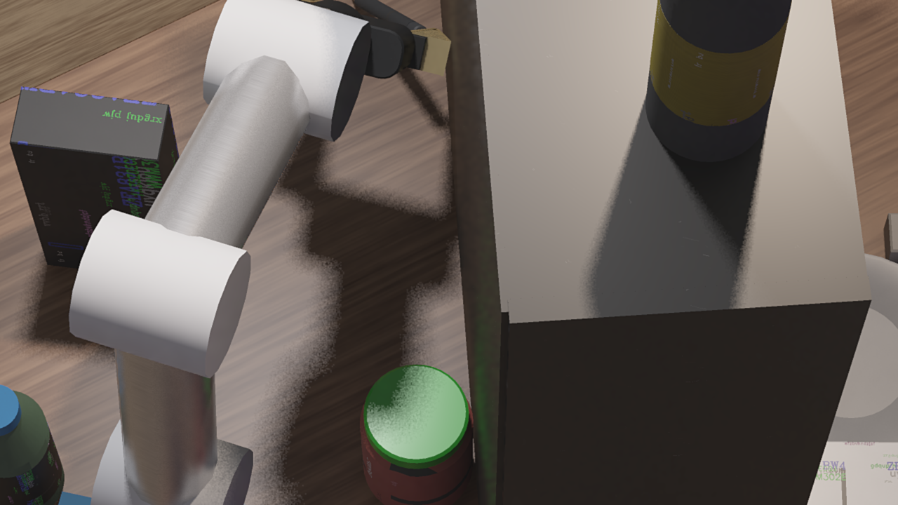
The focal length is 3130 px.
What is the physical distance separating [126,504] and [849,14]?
0.667 meters

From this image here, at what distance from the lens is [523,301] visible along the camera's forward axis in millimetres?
1477

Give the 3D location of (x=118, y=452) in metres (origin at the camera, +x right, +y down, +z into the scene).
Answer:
(-0.199, 0.120, 1.888)

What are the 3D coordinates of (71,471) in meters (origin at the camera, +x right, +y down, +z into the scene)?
(-0.252, 0.146, 2.089)

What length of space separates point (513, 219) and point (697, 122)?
10.1cm

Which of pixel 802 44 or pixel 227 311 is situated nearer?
pixel 802 44

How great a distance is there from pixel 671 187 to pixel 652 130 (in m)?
0.031

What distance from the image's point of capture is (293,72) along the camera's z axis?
5.910 feet

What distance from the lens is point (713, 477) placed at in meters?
1.699

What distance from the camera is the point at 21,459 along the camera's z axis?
198.5 cm

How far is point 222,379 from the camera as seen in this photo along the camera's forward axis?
6.937ft

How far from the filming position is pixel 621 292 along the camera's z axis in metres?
1.479

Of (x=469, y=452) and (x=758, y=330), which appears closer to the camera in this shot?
(x=758, y=330)

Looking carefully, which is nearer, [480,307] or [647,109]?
[647,109]

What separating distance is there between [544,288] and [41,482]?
2.119 ft

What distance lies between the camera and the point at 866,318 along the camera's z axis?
212.6cm

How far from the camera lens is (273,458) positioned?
209.2 cm

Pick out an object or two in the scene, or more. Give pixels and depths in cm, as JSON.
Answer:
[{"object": "jar", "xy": [417, 438], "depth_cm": 198.7}]
